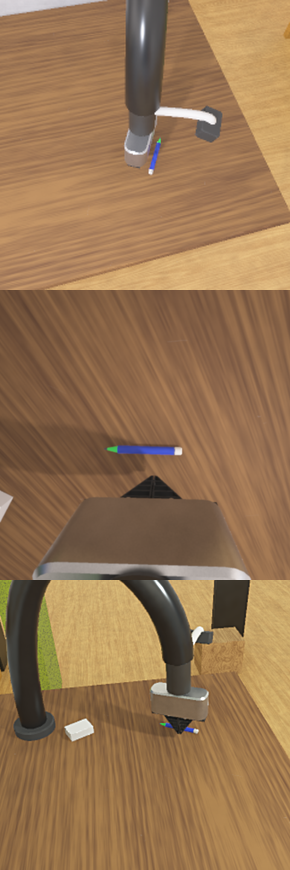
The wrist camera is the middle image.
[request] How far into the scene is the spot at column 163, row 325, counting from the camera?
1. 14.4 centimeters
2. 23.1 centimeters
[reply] 1
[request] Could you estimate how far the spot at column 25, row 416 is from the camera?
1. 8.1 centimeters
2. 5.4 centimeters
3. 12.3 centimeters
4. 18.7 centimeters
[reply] 4
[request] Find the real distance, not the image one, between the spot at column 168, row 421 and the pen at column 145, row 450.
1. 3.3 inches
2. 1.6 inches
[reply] 2
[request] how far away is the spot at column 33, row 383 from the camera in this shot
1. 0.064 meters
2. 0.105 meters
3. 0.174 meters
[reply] 3
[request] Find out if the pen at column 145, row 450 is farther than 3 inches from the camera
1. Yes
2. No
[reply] 1
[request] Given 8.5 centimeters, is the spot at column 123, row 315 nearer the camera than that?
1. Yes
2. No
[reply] 2
